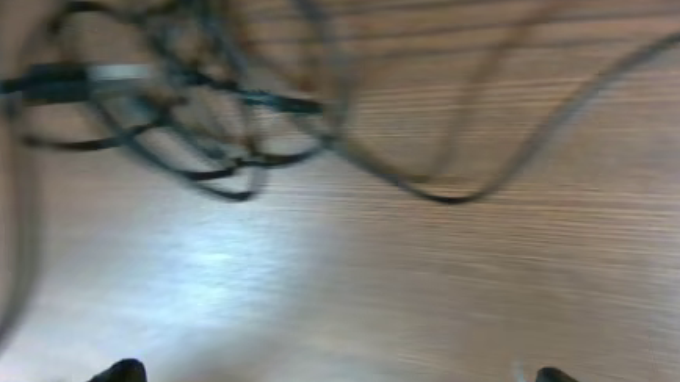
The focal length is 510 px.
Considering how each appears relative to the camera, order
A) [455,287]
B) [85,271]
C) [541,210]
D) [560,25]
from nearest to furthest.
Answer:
[560,25] < [541,210] < [455,287] < [85,271]

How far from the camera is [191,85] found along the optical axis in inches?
11.55

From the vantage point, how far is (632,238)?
21.6 centimetres

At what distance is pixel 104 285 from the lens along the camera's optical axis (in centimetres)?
40.6

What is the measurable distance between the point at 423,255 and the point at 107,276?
0.875ft

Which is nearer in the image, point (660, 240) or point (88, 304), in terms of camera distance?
point (660, 240)

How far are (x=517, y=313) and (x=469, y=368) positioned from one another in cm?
4.8

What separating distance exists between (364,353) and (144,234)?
175 mm

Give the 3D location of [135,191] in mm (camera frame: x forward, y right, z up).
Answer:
(348, -140, -1)

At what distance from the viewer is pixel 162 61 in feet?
0.974

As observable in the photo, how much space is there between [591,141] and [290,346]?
22.2 centimetres

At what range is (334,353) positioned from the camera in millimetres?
318

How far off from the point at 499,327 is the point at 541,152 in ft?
0.314

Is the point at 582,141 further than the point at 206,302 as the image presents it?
No

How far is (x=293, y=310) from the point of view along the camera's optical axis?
321 mm

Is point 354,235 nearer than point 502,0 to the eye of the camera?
No

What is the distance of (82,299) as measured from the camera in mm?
429

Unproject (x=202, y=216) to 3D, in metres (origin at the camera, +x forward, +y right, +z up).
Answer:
(0.328, -0.088, -0.017)

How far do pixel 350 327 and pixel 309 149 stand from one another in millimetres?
112

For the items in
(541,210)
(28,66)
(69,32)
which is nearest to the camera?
(541,210)

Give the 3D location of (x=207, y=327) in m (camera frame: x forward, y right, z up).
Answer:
(0.366, -0.096, -0.099)

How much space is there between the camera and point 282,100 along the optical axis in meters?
0.270

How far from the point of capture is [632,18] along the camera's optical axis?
0.619 ft
